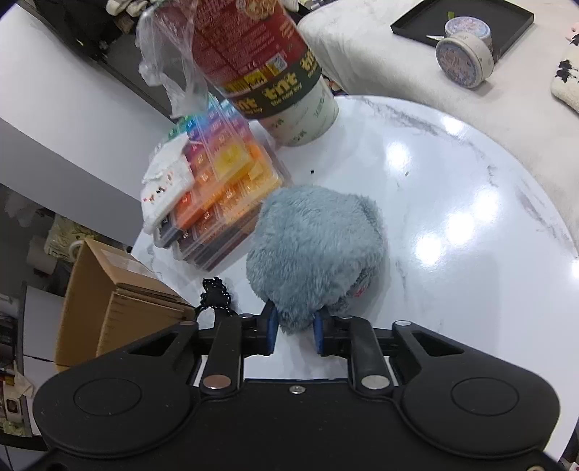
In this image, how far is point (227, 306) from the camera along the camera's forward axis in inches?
9.02

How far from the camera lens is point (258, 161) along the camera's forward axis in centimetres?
22.6

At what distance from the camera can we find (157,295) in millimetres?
217

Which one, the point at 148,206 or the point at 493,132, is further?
the point at 493,132

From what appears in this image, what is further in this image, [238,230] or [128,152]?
[128,152]

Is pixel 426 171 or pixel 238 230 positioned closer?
pixel 426 171

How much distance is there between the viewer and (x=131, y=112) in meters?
1.13

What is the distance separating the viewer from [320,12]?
0.86 meters

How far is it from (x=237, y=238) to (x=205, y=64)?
0.16 metres

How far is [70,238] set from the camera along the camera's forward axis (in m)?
0.84

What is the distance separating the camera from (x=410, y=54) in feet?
1.86

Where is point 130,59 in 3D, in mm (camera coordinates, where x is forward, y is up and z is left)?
(1081, 1041, 968)

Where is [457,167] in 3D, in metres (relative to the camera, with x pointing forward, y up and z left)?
(0.184, 0.057, -0.130)

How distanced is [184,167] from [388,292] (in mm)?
218

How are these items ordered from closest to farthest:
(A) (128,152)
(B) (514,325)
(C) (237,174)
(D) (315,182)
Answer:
(B) (514,325), (C) (237,174), (D) (315,182), (A) (128,152)

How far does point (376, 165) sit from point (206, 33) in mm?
176

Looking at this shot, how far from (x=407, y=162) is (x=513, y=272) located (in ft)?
0.41

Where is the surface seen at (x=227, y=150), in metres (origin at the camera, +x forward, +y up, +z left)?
(0.230, 0.080, 0.063)

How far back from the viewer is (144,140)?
1141mm

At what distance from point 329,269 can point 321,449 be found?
9.6 cm

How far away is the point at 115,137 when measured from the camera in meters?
0.93

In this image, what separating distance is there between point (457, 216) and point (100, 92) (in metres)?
1.51

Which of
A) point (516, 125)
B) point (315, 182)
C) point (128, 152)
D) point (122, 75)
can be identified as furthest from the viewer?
point (122, 75)
